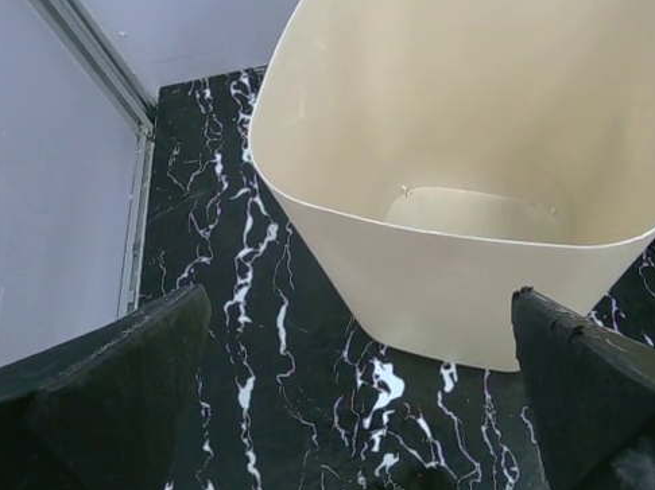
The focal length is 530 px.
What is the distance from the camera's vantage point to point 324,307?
1.628 ft

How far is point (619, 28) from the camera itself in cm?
29.3

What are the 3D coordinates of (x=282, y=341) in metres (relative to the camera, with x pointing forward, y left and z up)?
(0.489, 0.041, -0.088)

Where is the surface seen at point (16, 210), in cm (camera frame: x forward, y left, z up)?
(45.6, 26.0, 2.9)

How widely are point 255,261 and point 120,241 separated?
16.1cm

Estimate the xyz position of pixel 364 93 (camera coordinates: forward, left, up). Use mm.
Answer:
(381, -27, 111)

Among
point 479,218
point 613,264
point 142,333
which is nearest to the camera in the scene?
point 142,333

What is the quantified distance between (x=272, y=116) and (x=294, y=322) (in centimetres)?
25.9

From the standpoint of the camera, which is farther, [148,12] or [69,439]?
[148,12]

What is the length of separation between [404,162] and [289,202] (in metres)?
0.26

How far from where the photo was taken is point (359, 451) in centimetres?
43.1

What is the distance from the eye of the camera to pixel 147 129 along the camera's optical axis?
2.178 ft

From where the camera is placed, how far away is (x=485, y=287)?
0.25 meters

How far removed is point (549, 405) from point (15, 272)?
17.56 inches

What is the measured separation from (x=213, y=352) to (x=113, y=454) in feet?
1.34

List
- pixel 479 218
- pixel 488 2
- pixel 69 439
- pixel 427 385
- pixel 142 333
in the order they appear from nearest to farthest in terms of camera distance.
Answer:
pixel 69 439, pixel 142 333, pixel 488 2, pixel 427 385, pixel 479 218

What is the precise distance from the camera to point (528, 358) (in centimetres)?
12.8

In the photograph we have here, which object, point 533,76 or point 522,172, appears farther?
point 522,172

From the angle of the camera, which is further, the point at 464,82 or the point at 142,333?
the point at 464,82

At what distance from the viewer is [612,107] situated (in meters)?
0.32

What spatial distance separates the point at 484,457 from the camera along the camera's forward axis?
409 millimetres

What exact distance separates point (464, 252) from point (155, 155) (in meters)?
0.50

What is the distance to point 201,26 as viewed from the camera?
60.7cm
